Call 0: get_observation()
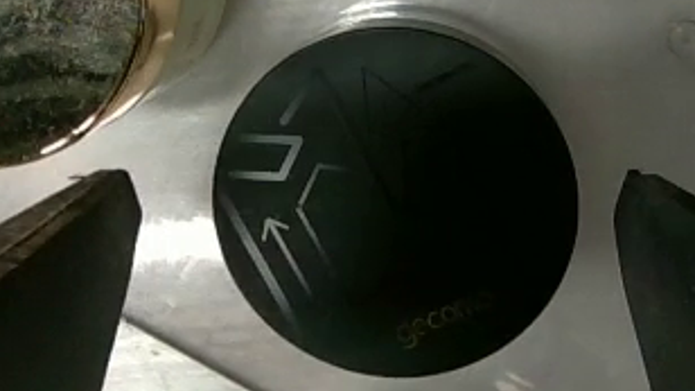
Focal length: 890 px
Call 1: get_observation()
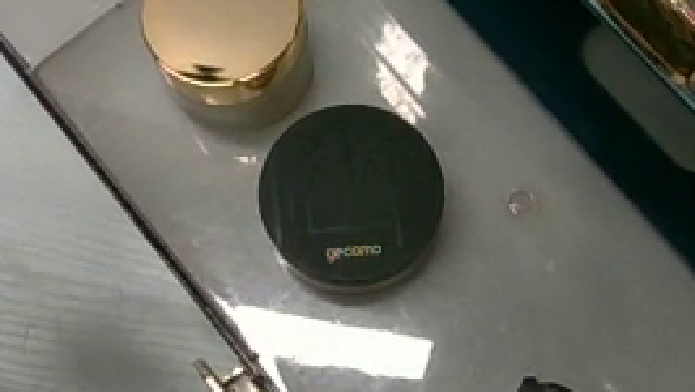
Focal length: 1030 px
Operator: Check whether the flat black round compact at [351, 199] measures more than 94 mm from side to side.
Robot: No
